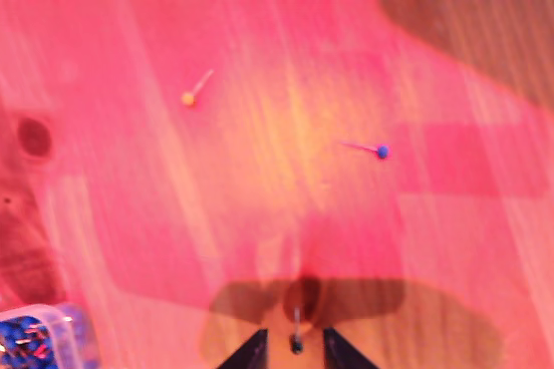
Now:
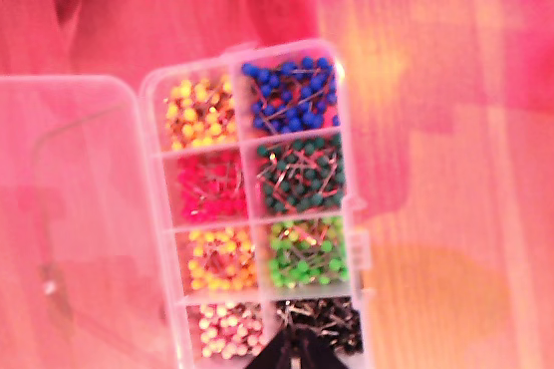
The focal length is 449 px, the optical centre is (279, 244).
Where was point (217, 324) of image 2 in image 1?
out of view
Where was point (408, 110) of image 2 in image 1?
[154, 344]
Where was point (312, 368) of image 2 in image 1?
on the gripper
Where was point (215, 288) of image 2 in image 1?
out of view
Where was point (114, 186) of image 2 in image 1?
out of view
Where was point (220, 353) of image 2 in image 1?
out of view
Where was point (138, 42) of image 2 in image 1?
out of view
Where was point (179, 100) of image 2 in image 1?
out of view
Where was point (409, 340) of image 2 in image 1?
out of view
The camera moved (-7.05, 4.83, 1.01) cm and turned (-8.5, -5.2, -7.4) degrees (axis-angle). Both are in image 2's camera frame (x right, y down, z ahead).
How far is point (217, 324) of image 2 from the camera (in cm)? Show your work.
Match in image 1: out of view, so can't triangulate
Estimated depth ≈ 16.6 cm
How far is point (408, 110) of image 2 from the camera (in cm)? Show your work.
Match in image 1: (154, 344)
Lens distortion: small
Corrected for the turn = (154, 344) rotated by (8.5, 5.2, 7.4) degrees = (192, 261)
Disparity in x = 192 - 408 = -216 px
Pixels from centre = 192 - 279 = -87 px
Depth = (focal length × move right - pixels from centre × move ahead) / disparity = (449 × (-7.05) - (-87) × 1.01) / (-216) = (-3165.45 - (-87.87)) / (-216) = -3077.58 / (-216) = 14.2 cm
